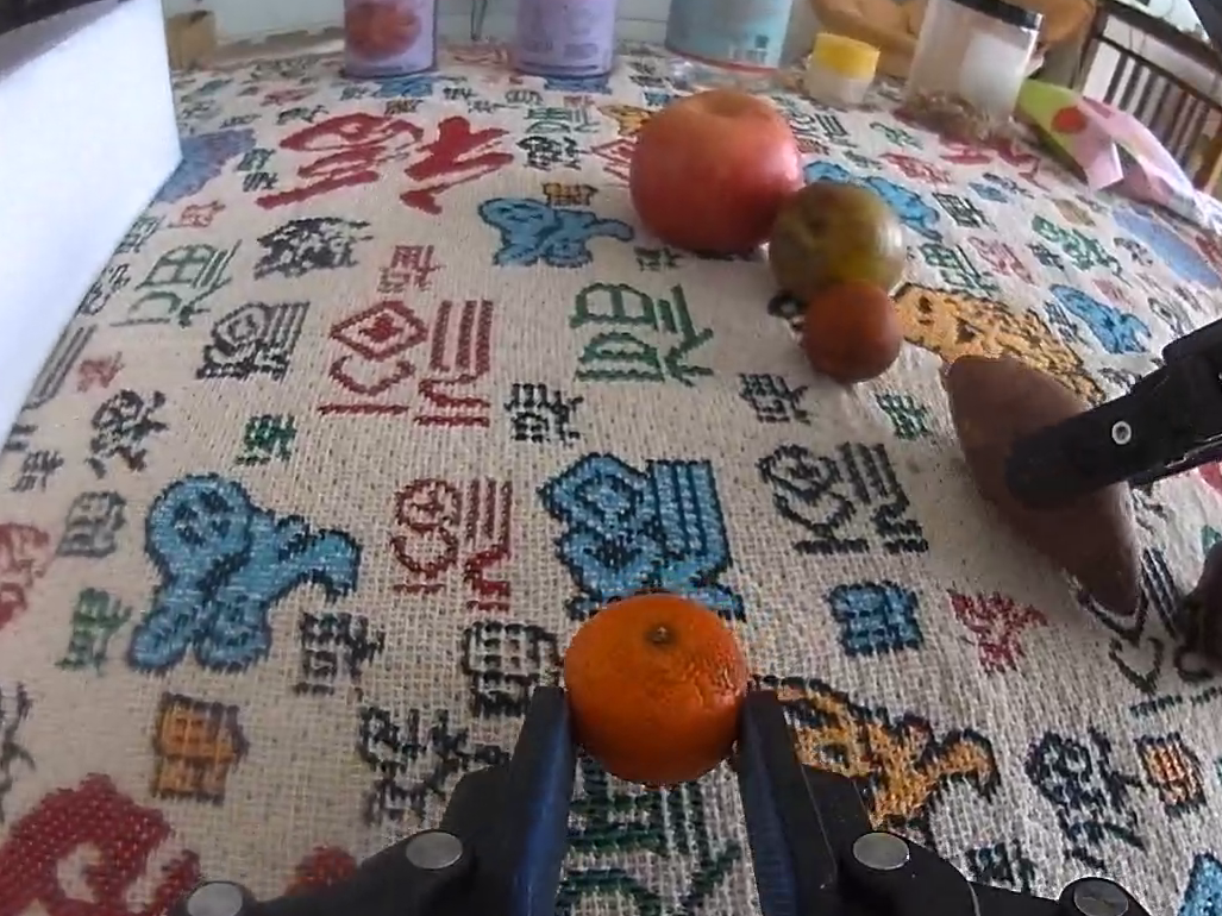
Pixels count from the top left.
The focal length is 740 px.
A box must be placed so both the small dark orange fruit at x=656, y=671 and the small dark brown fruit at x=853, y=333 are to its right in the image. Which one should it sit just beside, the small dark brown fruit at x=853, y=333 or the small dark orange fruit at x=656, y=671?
the small dark orange fruit
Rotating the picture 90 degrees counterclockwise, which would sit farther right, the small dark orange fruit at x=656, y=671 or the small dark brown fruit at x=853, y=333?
the small dark orange fruit
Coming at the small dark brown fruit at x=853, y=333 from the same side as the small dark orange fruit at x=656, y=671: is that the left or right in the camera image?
left
